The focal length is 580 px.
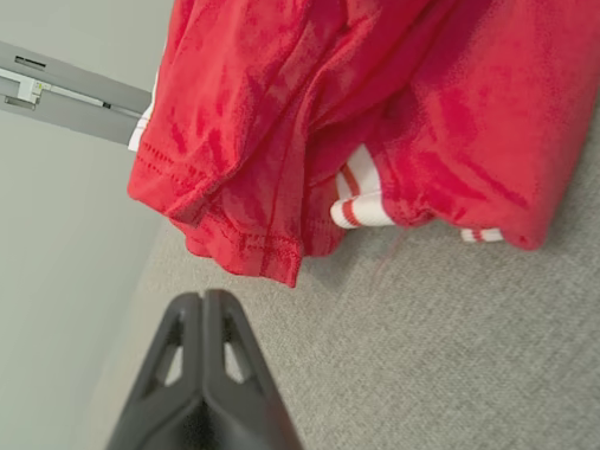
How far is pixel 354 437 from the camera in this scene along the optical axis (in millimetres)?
192

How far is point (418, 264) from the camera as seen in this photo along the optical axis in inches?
7.45

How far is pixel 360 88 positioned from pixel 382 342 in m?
0.079

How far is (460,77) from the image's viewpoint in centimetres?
16.7

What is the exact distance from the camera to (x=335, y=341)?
0.209 metres

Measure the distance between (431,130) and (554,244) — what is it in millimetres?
43

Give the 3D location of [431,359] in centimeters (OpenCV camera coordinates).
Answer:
(3.7, 3.9, 17.7)

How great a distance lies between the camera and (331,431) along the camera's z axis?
0.199m

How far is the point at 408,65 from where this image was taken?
175mm

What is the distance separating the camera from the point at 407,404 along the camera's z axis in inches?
7.07

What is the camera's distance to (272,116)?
166mm

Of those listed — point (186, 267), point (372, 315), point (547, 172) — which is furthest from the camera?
point (186, 267)

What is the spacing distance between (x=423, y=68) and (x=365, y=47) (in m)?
0.027

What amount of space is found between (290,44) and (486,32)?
0.166 ft

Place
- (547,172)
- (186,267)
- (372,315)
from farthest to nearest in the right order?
1. (186,267)
2. (372,315)
3. (547,172)

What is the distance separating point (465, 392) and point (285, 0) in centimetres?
11.3

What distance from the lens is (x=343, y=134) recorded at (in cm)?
19.0

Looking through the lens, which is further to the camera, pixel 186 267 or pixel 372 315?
pixel 186 267

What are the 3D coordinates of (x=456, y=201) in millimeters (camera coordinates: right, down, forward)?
(40, -6, 163)

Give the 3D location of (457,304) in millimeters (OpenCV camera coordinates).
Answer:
(43, 23, 175)

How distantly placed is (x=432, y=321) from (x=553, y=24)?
0.083 m

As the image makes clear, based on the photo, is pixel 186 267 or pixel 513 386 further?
pixel 186 267
